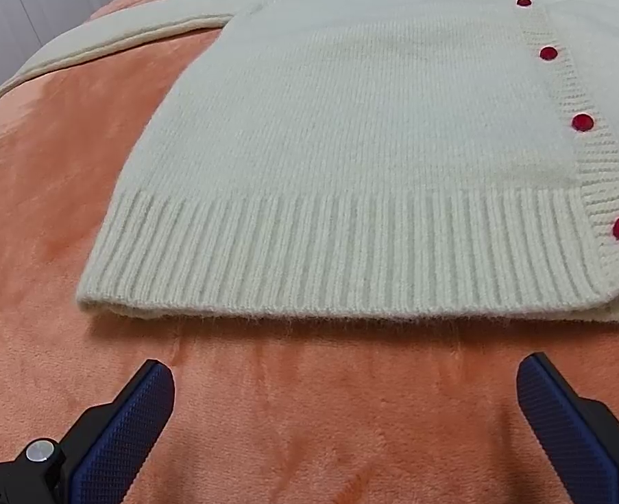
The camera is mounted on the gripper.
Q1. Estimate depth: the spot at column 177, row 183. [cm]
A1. 19.3 centimeters

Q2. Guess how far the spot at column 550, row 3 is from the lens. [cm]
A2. 27.2 centimeters

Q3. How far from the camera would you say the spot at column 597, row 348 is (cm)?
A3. 12.0 centimeters

